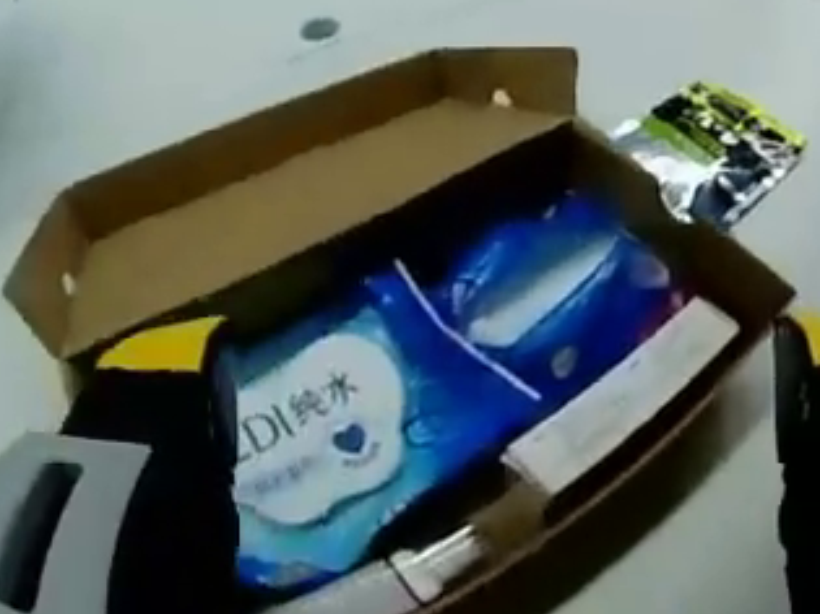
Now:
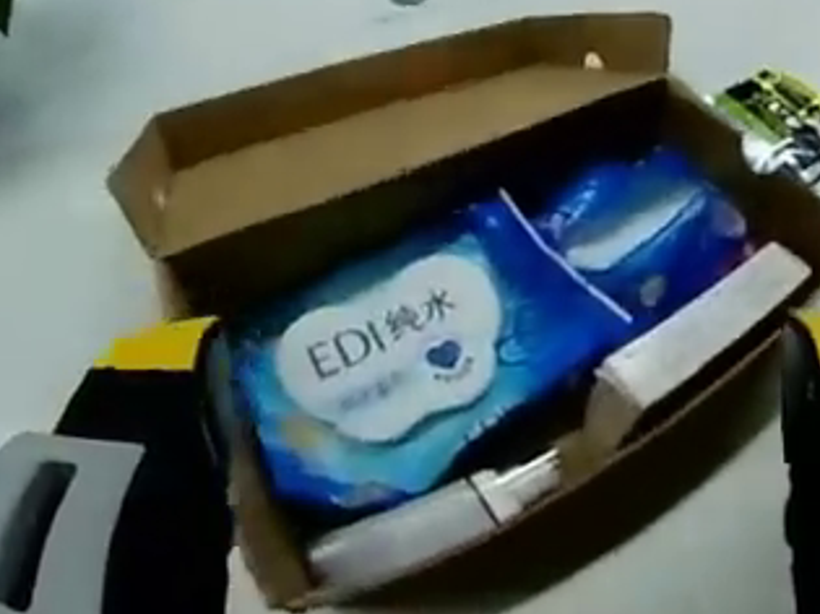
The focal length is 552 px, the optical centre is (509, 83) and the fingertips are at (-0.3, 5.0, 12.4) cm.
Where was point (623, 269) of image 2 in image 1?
[529, 343]
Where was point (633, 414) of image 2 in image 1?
[545, 498]
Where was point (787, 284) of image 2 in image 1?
[711, 348]
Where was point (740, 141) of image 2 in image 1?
[659, 186]
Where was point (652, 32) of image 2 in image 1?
[559, 67]
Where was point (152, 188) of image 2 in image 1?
[58, 273]
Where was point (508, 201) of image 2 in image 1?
[404, 273]
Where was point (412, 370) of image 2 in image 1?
[321, 455]
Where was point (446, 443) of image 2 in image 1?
[362, 526]
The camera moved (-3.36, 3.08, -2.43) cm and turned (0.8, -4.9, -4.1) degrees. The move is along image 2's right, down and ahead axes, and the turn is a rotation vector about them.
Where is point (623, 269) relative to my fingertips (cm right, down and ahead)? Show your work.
In image 1: (529, 343)
Lens distortion: too large to triangulate
Estimated depth ≈ 24.4 cm
Right of the camera ≈ 5.3 cm
Down from the camera ≈ 8.7 cm
From the fingertips = (right, down, depth) − fingertips = (5.3, 8.7, 24.4) − (-0.3, 5.0, 12.4) = (5.6, 3.7, 12.0) cm
Is that point where the fingertips would close? no
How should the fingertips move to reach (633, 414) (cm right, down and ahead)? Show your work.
In image 1: (545, 498)
Lens distortion: too large to triangulate
Estimated depth ≈ 18.8 cm
Right of the camera ≈ 5.0 cm
Down from the camera ≈ 13.3 cm
From the fingertips = (right, down, depth) − fingertips = (5.0, 13.3, 18.8) − (-0.3, 5.0, 12.4) = (5.3, 8.3, 6.4) cm
Is that point where the fingertips would close? no
